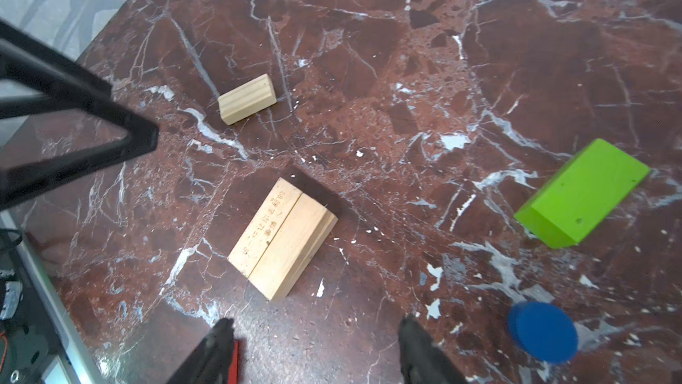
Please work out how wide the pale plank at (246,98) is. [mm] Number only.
33
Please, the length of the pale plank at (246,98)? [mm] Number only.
63
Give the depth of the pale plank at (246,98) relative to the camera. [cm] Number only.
28.6
